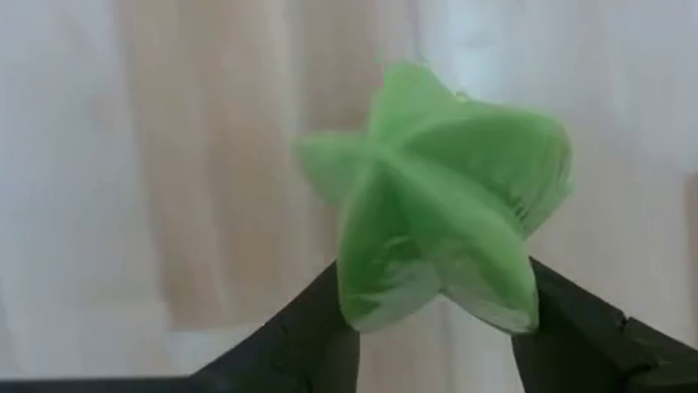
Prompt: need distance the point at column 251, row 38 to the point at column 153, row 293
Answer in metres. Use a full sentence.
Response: The segment joining the point at column 251, row 38 and the point at column 153, row 293 has a length of 0.075 metres.

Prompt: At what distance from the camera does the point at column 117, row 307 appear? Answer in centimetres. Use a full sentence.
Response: The point at column 117, row 307 sits 14.0 centimetres from the camera.

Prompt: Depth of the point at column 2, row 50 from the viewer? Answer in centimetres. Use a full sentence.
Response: From where the picture was taken, the point at column 2, row 50 is about 13.0 centimetres away.

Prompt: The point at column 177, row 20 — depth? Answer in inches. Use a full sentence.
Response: The camera is separated from the point at column 177, row 20 by 5.1 inches.

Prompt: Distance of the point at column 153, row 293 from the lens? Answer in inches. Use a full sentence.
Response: From the viewpoint of this photo, the point at column 153, row 293 is 5.5 inches away.

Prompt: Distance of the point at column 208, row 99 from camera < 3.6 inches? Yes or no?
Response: no

